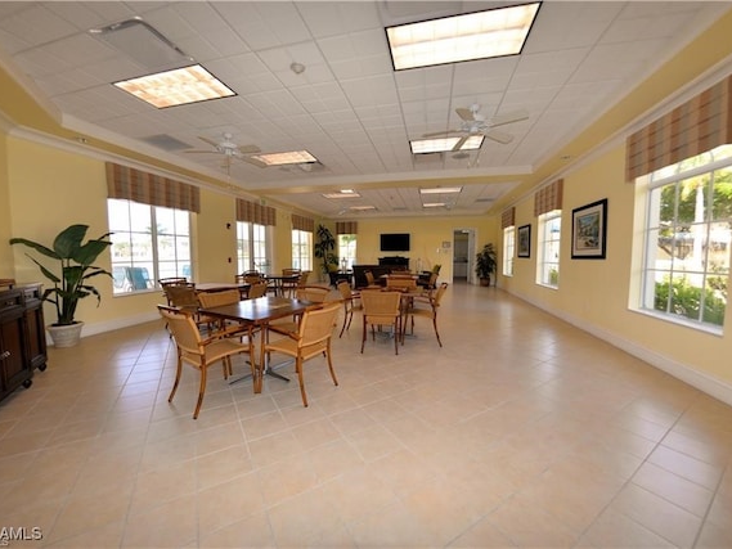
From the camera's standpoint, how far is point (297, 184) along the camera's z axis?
6.79 m

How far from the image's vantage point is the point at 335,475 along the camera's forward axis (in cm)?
168

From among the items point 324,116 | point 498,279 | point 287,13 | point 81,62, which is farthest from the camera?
point 498,279

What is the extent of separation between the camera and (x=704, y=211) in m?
2.84

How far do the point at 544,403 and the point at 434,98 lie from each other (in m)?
3.19

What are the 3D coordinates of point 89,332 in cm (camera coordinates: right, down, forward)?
(-418, 87, 445)

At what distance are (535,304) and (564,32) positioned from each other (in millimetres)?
5849

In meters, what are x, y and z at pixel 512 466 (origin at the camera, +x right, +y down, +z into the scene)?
(0.86, 1.12, 1.74)

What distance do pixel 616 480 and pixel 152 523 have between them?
2.38m

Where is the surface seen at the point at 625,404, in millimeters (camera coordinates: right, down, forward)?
(2121, 1060, 2435)

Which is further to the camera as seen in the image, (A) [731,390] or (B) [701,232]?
(B) [701,232]

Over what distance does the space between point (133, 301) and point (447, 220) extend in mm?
10323

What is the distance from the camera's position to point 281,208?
31.0ft

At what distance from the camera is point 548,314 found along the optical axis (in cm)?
607

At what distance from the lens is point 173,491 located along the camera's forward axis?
155cm

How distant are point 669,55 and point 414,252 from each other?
996cm

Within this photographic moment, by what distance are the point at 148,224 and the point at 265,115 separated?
344cm

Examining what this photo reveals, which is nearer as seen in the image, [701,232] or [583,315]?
[701,232]

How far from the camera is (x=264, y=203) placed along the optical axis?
8.49 metres

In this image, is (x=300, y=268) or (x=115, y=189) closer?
(x=115, y=189)

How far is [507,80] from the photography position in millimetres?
2935

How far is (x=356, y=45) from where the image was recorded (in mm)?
2433

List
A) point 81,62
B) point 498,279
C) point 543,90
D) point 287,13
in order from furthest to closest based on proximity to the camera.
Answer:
point 498,279 → point 543,90 → point 81,62 → point 287,13
